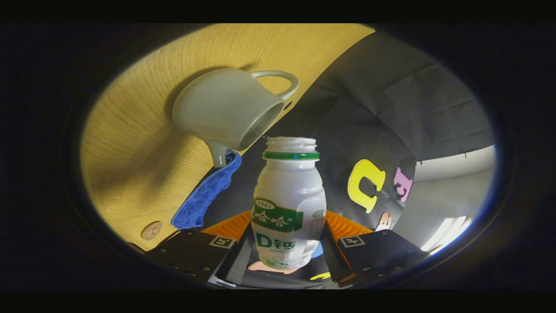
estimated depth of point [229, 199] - 47.5 centimetres
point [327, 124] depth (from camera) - 62.3 centimetres
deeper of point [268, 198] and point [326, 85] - point [326, 85]
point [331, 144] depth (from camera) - 65.0 centimetres
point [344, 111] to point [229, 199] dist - 75.5 centimetres
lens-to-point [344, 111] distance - 59.0 centimetres
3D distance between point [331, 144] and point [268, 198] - 65.5 centimetres
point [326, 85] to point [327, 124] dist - 27.3 centimetres
